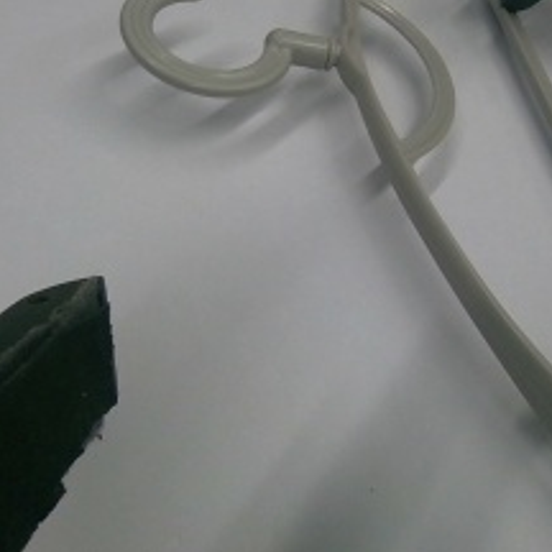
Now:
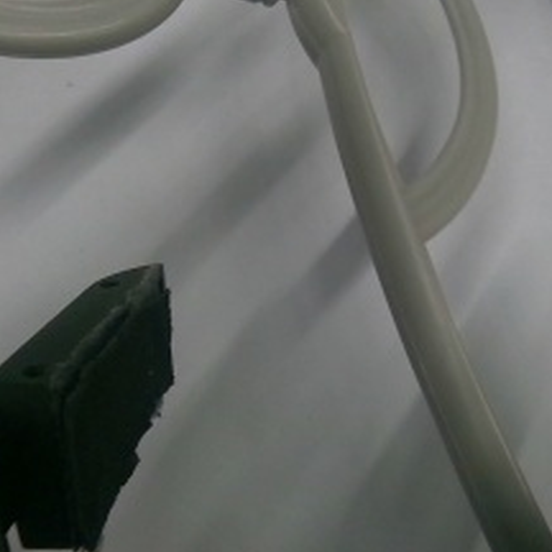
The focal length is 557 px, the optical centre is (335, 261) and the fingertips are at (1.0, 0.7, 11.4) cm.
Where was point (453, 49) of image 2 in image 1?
[428, 77]
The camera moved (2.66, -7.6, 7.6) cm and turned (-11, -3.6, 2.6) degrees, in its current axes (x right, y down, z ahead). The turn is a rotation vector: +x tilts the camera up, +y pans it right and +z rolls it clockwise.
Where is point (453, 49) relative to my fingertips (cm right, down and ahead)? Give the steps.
Same point in image 1: (428, 77)
Lens distortion: small
Corrected for the turn = (428, 77) rotated by (11, 3.6, -2.6) degrees = (463, -60)
Parallax in y = -60 − 49 = -109 px
Pixels from centre = -60 − 261 = -321 px
Depth = (focal length × move down − pixels from centre × move ahead) / parallax = (557 × (-7.6) − (-321) × 7.6) / (-109) = (-4233.2 − (-2439.6)) / (-109) = -1793.6 / (-109) = 16.5 cm
Right of the camera = (x − centre x) × depth / focal length = (453 − 335) × 16.5 / 557 = 3.5 cm
Down from the camera = (y − centre y) × depth / focal length = (49 − 261) × 16.5 / 557 = -6.3 cm
Offset = (right, down, depth) − fingertips = (3.5, -6.3, 16.5) − (1.0, 0.7, 11.4) = (2.5, -7.0, 5.1) cm
Between the fingers? no
